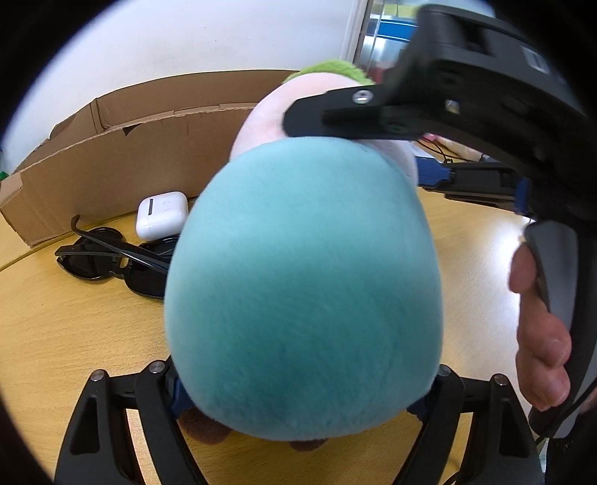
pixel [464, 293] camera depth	159 mm.
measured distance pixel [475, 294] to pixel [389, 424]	139 mm.
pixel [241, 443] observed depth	82 mm.
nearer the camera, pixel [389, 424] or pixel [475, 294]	Pixel [389, 424].
